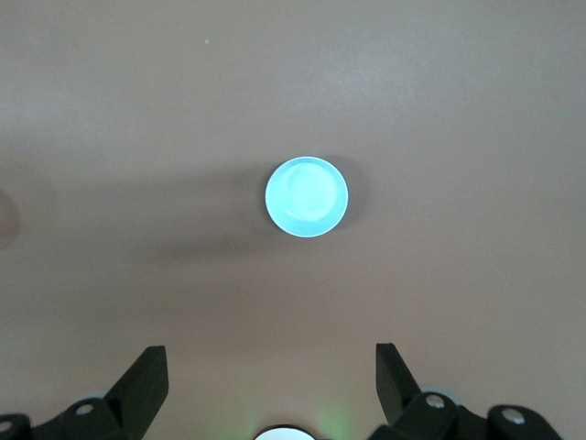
> Fingertips to the blue bowl near 306,196: how far?
around 39.8 centimeters
